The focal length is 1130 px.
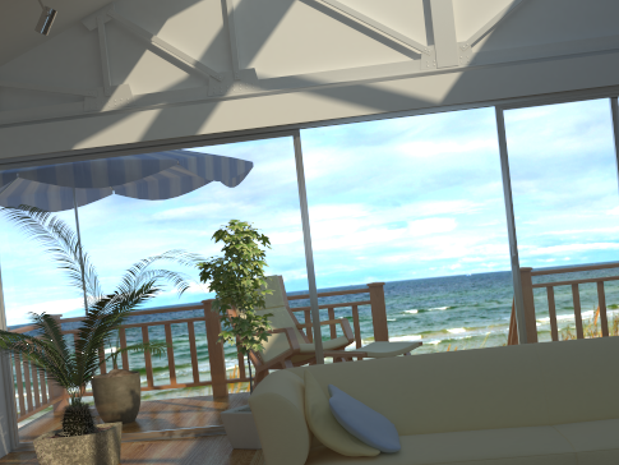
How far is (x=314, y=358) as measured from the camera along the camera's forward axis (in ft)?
24.8

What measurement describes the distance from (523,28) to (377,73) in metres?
0.98

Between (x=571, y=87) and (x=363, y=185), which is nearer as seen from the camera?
(x=571, y=87)

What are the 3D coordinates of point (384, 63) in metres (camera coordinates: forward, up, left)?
(7.52, 1.11, -0.49)

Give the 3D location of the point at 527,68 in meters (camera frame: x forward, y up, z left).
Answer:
(7.37, 1.04, -1.38)

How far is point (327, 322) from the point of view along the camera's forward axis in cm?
886

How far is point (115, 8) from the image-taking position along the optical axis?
761 centimetres

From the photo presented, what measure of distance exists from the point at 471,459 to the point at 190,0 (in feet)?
14.0

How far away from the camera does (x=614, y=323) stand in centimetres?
741

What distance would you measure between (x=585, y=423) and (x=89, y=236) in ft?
13.0

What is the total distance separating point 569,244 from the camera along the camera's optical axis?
24.3 ft

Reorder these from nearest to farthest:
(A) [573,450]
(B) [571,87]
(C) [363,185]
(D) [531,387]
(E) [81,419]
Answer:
1. (A) [573,450]
2. (D) [531,387]
3. (E) [81,419]
4. (B) [571,87]
5. (C) [363,185]

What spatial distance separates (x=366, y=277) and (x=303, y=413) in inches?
379

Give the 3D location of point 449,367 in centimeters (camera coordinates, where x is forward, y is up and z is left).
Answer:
(506, -60, -62)

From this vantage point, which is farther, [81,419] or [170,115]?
[170,115]

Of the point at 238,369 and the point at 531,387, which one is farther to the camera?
the point at 238,369

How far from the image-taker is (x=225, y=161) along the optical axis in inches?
299

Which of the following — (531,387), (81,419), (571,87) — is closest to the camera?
(531,387)

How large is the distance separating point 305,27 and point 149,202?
1.56 metres

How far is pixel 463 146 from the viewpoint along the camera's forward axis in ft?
46.0

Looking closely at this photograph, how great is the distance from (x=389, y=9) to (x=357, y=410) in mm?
3682

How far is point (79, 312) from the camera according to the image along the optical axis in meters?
7.63

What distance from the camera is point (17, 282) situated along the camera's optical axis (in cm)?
766
